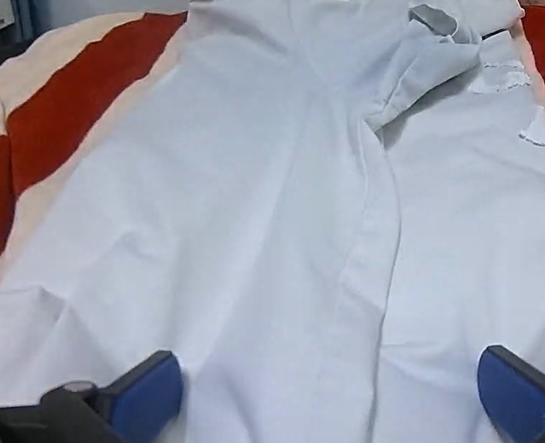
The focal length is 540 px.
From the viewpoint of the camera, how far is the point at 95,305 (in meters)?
0.179

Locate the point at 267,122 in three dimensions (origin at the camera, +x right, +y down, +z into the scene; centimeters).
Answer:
(-0.3, -5.3, 28.6)

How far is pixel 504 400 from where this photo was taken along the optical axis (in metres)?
0.112

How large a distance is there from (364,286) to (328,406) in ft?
0.169

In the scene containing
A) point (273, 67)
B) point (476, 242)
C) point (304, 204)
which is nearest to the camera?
point (476, 242)

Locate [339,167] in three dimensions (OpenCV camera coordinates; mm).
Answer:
(30, -25, 242)

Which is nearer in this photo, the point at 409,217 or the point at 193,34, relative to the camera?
the point at 409,217

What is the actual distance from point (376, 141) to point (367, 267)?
95 mm

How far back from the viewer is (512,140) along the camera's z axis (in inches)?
9.82

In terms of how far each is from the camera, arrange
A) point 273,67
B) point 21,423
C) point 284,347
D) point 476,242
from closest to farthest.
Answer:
point 21,423
point 284,347
point 476,242
point 273,67

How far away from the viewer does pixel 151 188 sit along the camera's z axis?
0.790 ft

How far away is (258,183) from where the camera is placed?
238mm

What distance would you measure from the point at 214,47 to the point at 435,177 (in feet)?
0.747

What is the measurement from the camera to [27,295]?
0.617ft

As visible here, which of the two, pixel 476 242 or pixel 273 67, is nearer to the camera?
pixel 476 242

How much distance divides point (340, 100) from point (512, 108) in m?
0.099

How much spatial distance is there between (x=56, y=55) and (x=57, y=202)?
0.311m

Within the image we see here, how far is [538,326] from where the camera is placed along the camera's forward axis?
14.7 centimetres

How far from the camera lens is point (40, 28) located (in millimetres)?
1689

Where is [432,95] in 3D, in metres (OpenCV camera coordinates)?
(0.093, -0.075, 0.302)

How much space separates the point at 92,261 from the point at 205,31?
288 millimetres

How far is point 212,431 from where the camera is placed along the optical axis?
0.132 metres

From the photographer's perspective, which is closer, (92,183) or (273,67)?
(92,183)
